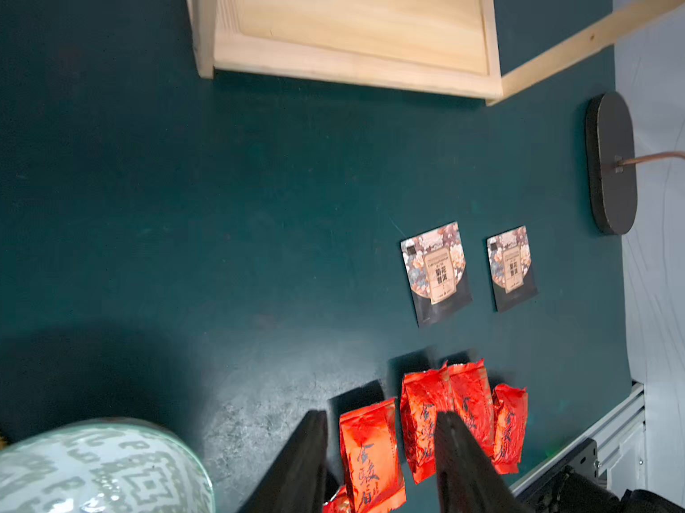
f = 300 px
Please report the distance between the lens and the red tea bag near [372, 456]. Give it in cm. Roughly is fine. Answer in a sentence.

I'd say 25 centimetres.

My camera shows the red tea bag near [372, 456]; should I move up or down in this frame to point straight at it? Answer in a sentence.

It has to go down to point at the red tea bag near [372, 456].

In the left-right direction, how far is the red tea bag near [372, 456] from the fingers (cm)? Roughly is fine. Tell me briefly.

Roughly 1 centimetre to the left.

